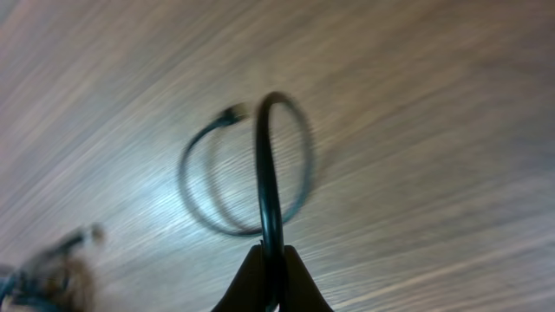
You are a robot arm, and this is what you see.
Question: Camera-to-spot at [297, 289] range? Reply in plain English.
Answer: Its depth is about 2.5 in.

Question: Camera-to-spot at [258, 221] range? Reply in plain English.
Answer: Its depth is about 10.1 in.

Question: Camera-to-spot at [23, 135] range? Reply in plain English.
Answer: Its depth is about 15.3 in.

Question: Camera-to-spot at [433, 29] range? Reply in plain English.
Answer: Its depth is about 8.0 in.

Question: Camera-to-spot at [223, 68] range? Reply in plain English.
Answer: Its depth is about 10.6 in.

Question: Camera-to-spot at [321, 229] range? Reply in plain English.
Answer: Its depth is about 9.3 in.

